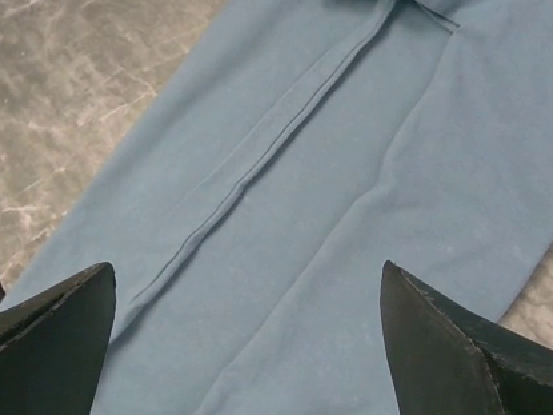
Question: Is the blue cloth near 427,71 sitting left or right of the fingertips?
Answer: right

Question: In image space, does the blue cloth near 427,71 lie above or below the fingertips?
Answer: Above.

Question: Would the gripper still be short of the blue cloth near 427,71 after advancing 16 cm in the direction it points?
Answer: Yes.

